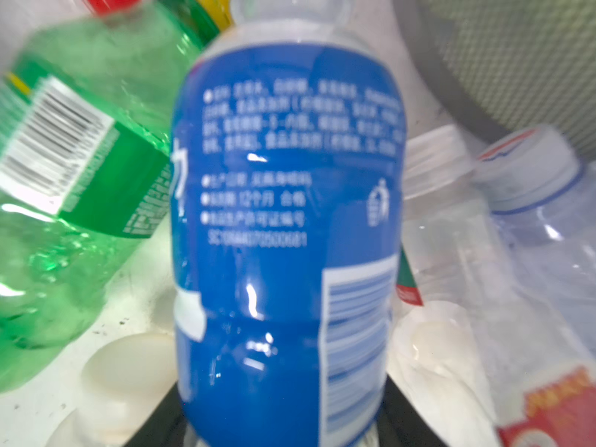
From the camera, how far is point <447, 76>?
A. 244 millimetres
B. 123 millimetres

B

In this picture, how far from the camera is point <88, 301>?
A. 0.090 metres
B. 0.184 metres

A

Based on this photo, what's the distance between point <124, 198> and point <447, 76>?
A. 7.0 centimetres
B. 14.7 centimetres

B

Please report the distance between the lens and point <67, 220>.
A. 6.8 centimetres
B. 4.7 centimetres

A

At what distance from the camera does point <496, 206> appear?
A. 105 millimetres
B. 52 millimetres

A

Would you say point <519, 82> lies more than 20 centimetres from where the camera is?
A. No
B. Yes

A

